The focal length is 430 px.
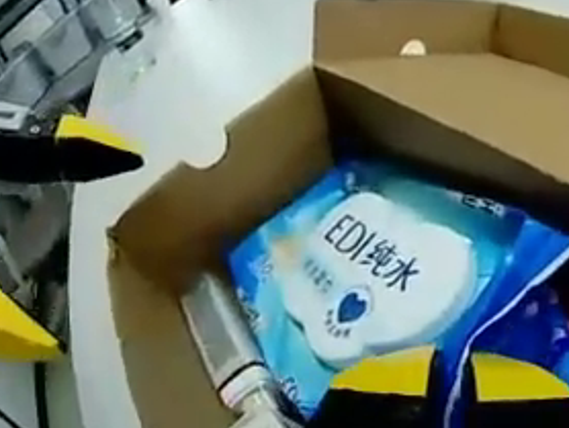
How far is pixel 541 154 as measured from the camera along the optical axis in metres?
0.118

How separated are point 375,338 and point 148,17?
148.5 centimetres

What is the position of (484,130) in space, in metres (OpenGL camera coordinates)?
(0.070, 0.029, -0.138)

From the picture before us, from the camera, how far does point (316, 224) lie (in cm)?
21.6

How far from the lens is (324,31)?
0.230 m

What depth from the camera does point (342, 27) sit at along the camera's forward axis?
9.16 inches

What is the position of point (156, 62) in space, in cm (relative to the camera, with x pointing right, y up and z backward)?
(-27.8, 28.4, -82.2)

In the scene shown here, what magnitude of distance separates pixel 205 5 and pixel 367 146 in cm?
98.3

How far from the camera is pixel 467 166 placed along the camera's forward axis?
14.6 centimetres

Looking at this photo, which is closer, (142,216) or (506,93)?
(506,93)

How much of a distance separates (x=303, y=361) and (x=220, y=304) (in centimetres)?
8.2

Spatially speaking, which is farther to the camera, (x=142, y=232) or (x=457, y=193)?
(x=142, y=232)

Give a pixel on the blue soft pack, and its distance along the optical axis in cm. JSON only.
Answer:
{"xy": [371, 271], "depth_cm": 16.9}

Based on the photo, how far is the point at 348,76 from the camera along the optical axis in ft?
0.670

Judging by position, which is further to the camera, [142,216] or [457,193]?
[142,216]

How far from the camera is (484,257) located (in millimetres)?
135

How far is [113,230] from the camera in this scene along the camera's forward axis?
0.748ft

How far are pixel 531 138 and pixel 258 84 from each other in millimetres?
390
